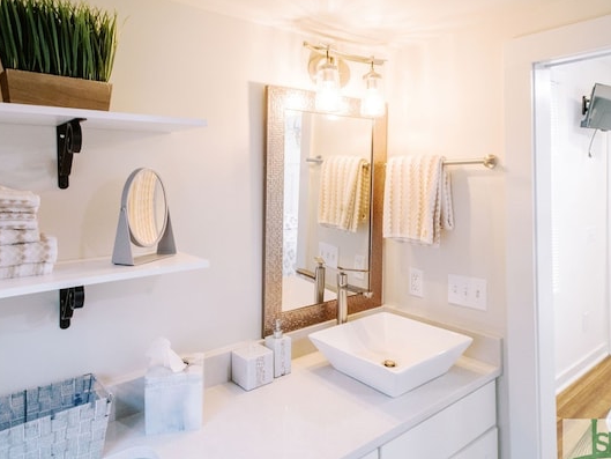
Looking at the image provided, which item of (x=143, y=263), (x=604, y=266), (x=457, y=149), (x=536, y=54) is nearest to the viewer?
(x=143, y=263)

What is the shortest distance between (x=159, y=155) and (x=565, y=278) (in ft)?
9.37

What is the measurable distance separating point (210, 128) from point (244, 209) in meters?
0.30

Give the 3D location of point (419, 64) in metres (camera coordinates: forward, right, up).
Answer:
(1.79, 0.49, 0.70)

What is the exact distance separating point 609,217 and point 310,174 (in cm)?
300

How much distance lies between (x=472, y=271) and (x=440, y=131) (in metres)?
0.58

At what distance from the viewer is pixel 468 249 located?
168 centimetres

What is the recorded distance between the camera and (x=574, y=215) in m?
3.02

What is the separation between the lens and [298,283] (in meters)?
1.70

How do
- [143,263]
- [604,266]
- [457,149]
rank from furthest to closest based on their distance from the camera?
[604,266]
[457,149]
[143,263]

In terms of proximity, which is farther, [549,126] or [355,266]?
[355,266]

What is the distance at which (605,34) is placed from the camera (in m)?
1.26

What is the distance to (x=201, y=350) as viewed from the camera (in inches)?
57.9

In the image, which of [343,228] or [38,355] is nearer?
[38,355]

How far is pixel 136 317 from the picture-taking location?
4.36ft

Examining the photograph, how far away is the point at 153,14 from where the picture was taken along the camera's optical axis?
1.31 m

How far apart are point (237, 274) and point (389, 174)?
0.77m

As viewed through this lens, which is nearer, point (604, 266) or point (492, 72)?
point (492, 72)

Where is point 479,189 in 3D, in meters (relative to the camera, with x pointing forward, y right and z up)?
(1.63, 0.68, 0.16)

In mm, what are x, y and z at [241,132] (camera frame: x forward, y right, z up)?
(1522, -225, 345)

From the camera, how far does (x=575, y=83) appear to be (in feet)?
9.78

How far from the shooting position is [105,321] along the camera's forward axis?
127cm

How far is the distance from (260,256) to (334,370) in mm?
498
